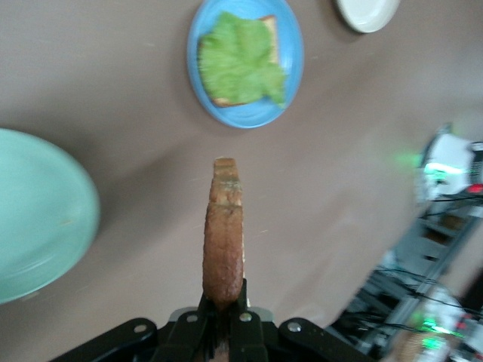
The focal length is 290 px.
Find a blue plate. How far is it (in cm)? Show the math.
Location: (49, 200)
Opposite edges: (49, 142), (49, 282)
Size in pixels = 282 − 142 = 140 px
Physical size ≈ 17.8 cm
Distance from the camera = focal length × physical size ÷ size in pixels = 290 × 17.8 ÷ 140 = 36.9 cm
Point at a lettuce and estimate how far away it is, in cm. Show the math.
Location: (238, 73)
Opposite edges: (239, 102), (245, 19)
Size in pixels = √((245 − 239)² + (102 − 19)²) = 83 px
Physical size ≈ 11.3 cm
Distance from the camera = focal length × physical size ÷ size in pixels = 290 × 11.3 ÷ 83 = 39.5 cm
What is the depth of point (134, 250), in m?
0.446
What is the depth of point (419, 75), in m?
0.696
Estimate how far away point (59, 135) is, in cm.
35.1
